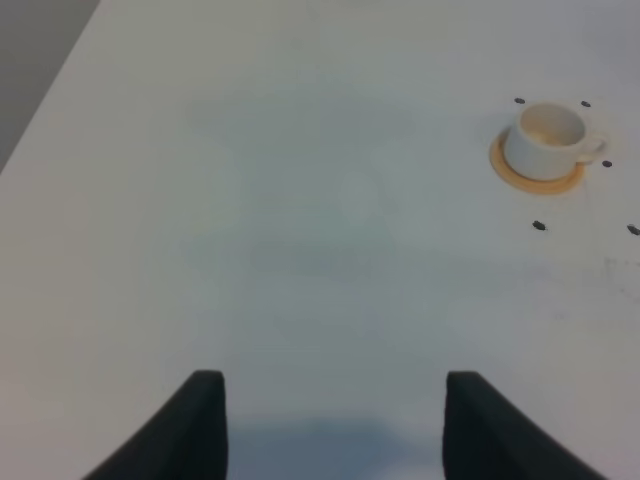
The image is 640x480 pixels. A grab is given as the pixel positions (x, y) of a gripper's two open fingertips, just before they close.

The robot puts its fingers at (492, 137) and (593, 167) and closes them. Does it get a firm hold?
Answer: Yes

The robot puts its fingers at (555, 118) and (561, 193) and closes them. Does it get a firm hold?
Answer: Yes

